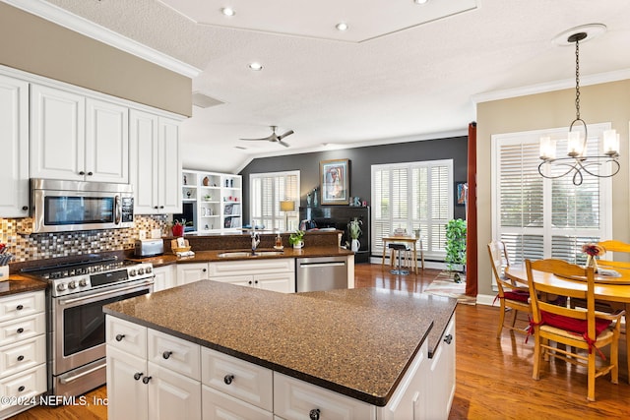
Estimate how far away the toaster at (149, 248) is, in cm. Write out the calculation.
Edge pixels: (134, 248), (163, 247)
Actual size ≈ 30.0 cm
Size in pixels = √((163 - 134)² + (248 - 247)²) = 29 px
Focal length ≈ 330 px
Distance from the camera = focal length · actual size / size in pixels = 330 · 30.0 / 29 = 341.4 cm
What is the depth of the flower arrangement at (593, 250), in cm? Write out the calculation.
Edge pixels: (581, 250), (605, 250)
Actual size ≈ 20.0 cm
Size in pixels = 605 - 581 = 24 px
Distance from the camera = focal length · actual size / size in pixels = 330 · 20.0 / 24 = 275.0 cm
